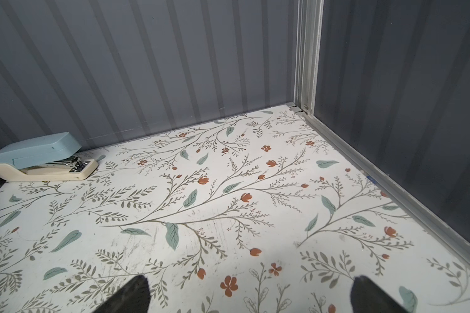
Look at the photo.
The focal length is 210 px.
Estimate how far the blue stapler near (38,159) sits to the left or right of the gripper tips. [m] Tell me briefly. Something like 0.330 meters left.
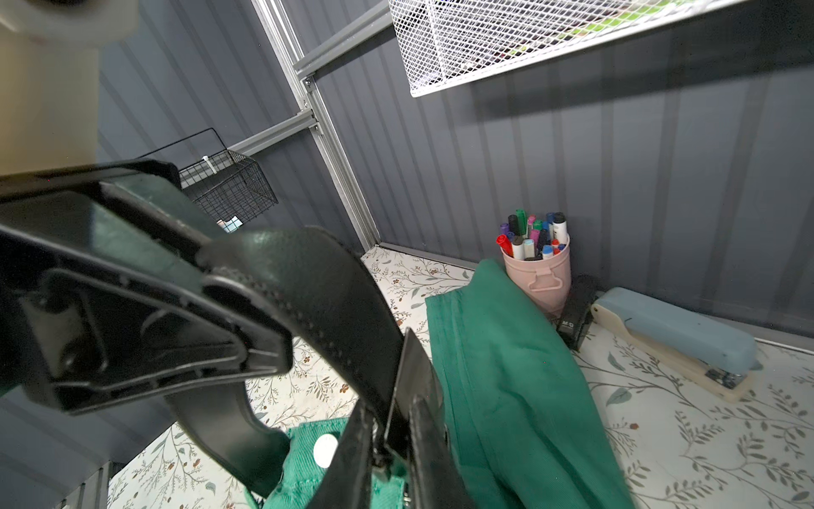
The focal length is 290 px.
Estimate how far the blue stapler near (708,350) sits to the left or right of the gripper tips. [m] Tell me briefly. Something like 0.322 meters right.
